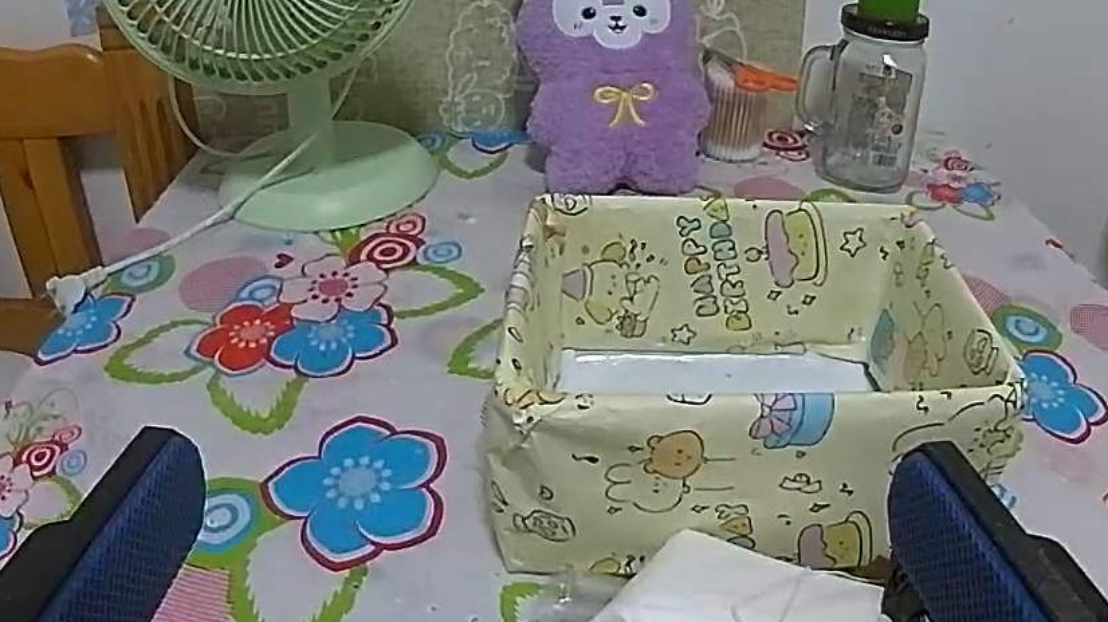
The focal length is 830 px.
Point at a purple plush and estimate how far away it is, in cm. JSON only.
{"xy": [602, 20], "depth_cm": 60.4}
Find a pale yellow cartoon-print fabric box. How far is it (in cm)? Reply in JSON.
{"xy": [596, 480], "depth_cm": 27.1}
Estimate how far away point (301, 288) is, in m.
0.500
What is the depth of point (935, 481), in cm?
9.5
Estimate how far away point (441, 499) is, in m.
0.344
